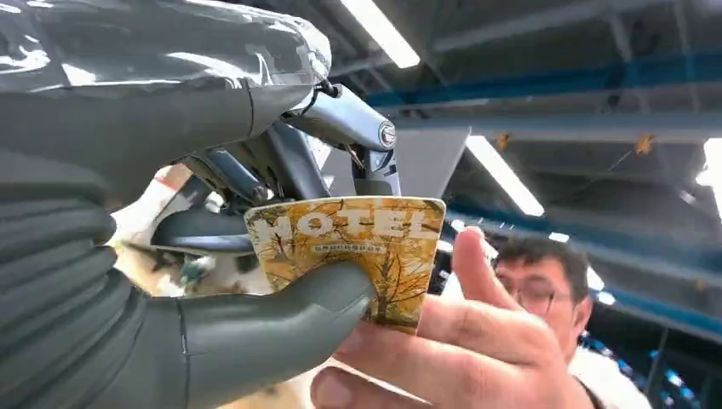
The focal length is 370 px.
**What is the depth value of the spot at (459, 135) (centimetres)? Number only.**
48.7

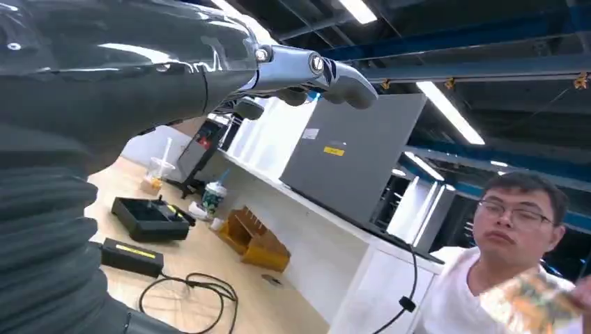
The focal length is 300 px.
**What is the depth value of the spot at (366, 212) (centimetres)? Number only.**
51.9

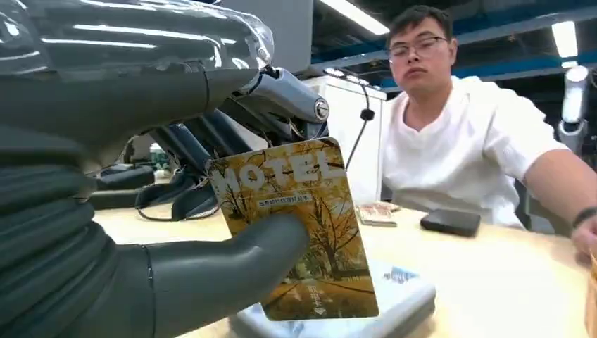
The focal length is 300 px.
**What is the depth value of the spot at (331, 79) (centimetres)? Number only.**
53.9

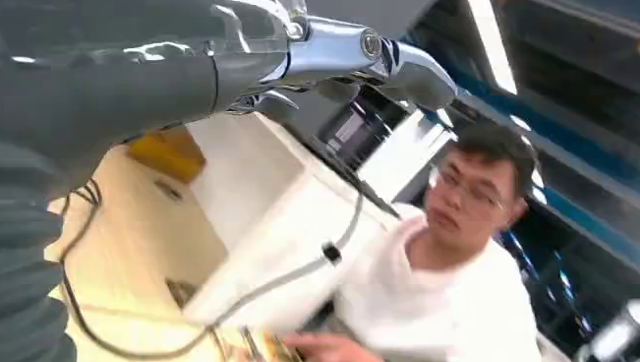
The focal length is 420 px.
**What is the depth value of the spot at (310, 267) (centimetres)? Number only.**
55.2

